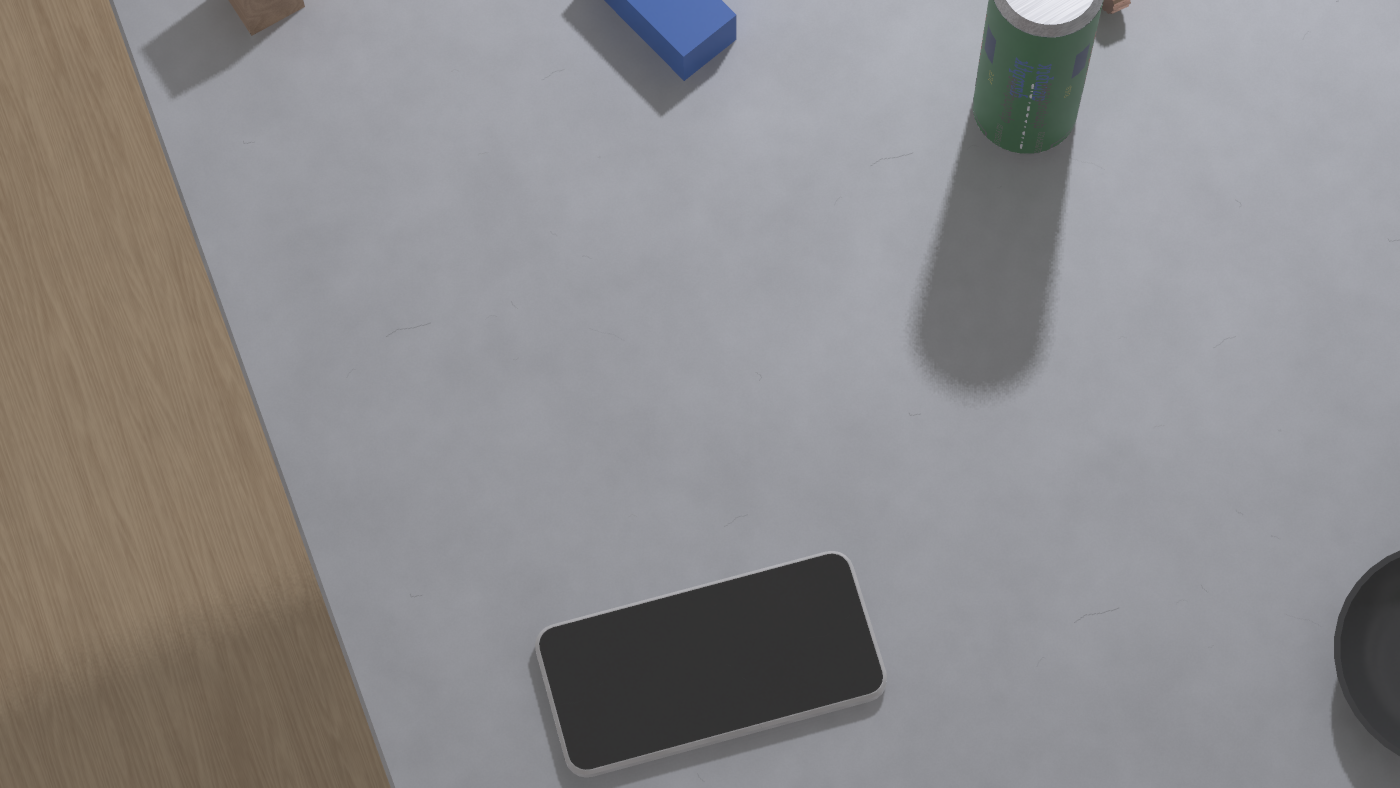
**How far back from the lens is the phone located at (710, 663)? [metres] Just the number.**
1.54

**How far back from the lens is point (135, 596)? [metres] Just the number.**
2.37

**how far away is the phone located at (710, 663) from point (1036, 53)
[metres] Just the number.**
0.33

